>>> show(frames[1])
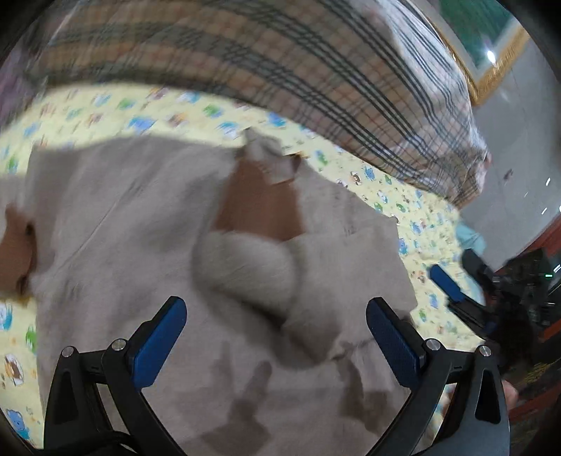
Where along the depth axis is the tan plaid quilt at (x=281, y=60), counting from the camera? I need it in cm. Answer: 24.3 centimeters
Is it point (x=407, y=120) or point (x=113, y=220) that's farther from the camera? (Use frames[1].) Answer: Point (x=407, y=120)
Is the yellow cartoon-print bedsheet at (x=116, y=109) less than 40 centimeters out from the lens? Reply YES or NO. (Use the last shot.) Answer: YES
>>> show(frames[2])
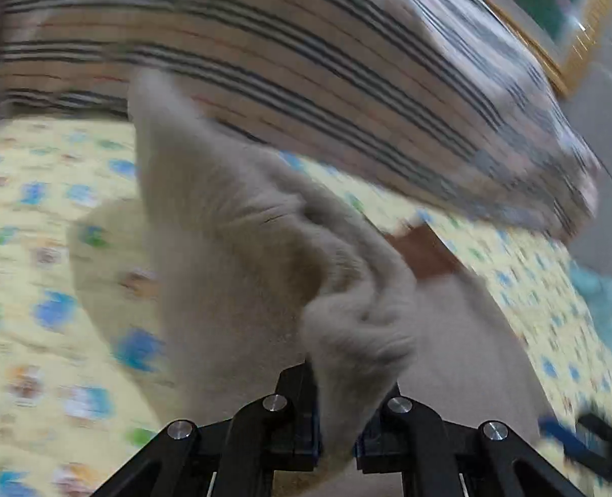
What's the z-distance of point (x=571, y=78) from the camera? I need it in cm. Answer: 52.4 centimeters
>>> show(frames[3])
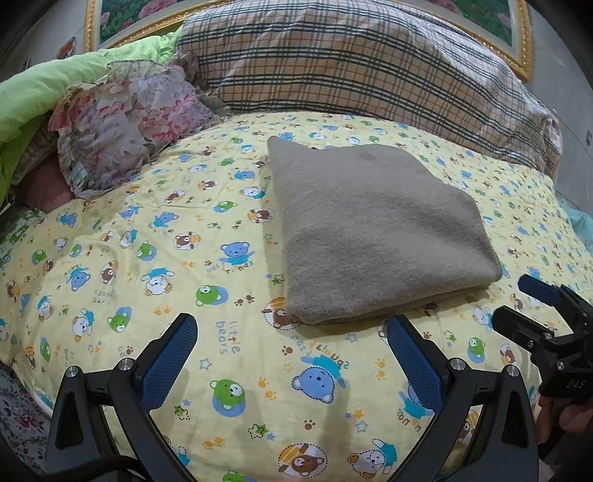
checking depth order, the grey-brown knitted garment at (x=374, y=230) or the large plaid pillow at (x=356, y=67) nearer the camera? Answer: The grey-brown knitted garment
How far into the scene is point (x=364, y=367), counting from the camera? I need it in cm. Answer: 13.8 centimeters
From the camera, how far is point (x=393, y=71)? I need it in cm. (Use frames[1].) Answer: 24.4 centimeters
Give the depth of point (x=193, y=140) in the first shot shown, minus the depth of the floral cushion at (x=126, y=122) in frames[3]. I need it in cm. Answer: -7.4 centimeters
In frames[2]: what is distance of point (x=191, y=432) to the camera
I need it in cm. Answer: 6.5 centimeters
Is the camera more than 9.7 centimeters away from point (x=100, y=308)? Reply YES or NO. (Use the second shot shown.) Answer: YES
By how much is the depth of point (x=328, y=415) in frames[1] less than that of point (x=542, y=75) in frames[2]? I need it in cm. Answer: 26.1 centimeters
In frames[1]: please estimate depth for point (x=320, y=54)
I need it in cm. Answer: 23.5 centimeters
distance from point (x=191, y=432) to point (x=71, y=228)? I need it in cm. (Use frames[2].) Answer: 22.9 centimeters
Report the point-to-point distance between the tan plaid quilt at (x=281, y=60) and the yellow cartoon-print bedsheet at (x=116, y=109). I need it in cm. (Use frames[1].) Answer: 24.4 centimeters
